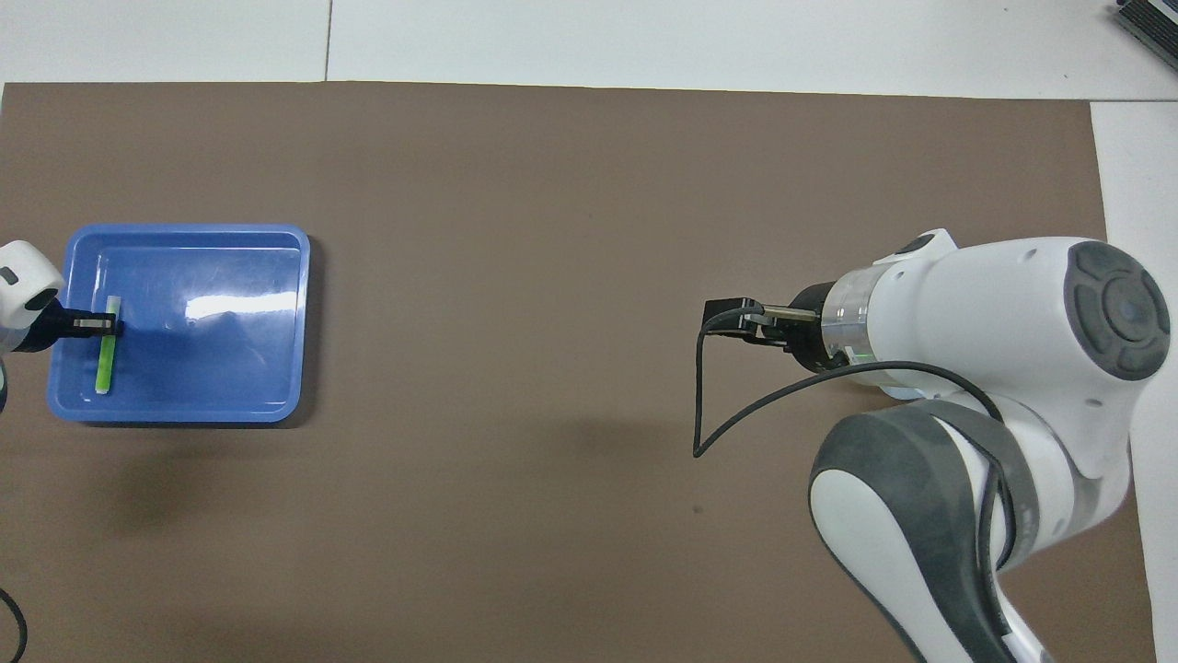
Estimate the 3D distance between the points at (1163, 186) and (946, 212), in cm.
32.3
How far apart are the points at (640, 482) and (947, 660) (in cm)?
55.1
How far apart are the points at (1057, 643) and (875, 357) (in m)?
0.704
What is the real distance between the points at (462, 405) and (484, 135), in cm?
39.5
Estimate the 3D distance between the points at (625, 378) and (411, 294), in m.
0.322
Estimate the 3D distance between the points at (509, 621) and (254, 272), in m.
0.593
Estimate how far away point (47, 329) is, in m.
0.718
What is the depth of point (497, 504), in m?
0.849
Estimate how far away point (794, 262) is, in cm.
89.7
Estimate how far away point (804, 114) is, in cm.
93.3
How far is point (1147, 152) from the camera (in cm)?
92.9
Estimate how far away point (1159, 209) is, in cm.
92.2
